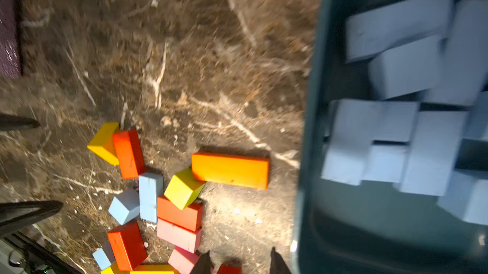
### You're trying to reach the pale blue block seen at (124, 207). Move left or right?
left

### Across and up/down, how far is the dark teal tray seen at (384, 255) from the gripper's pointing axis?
right: 142 millimeters / down: 68 millimeters

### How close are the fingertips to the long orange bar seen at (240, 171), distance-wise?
106 millimeters

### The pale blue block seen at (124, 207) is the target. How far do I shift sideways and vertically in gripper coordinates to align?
left: 152 millimeters / down: 74 millimeters

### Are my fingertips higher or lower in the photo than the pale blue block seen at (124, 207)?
lower

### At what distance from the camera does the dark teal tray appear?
174 millimeters

